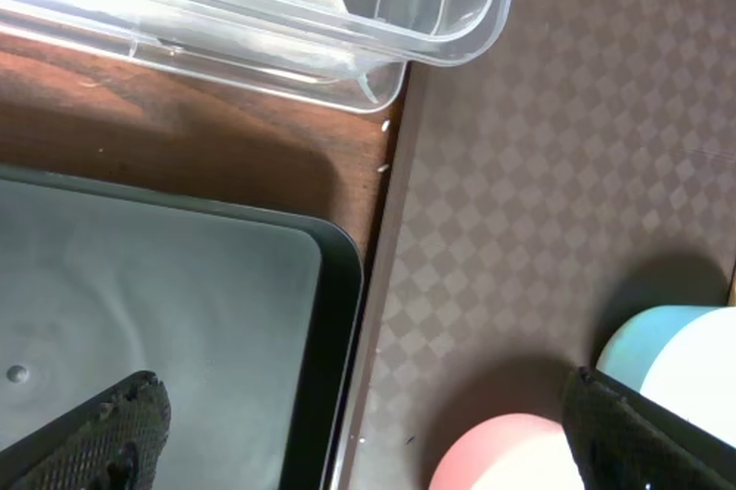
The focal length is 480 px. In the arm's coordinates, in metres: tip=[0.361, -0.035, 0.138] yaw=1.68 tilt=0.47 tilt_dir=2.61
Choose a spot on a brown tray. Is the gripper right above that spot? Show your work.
Brown tray: at (584, 142)
Spot straight below the gripper: (271, 271)
Gap right in the picture ≈ 0.177 m
Gap up in the picture ≈ 0.068 m
Picture right, in the arm's axes = (cos(yaw), sin(yaw)) = (cos(1.68), sin(1.68)) = (-0.109, 0.994)
Picture up, in the arm's axes = (-sin(yaw), cos(yaw)) = (-0.994, -0.109)
Move = gap right × picture right + gap up × picture up = 0.177 × (-0.109, 0.994) + 0.068 × (-0.994, -0.109) = (-0.087, 0.169) m
Goal = tip + move = (0.361, -0.035) + (-0.087, 0.169) = (0.274, 0.134) m
Length of the move = √((-0.087)² + 0.169²) = 0.190 m
Lined up (within 0.02 m)? 0.190 ≥ 0.02, so no
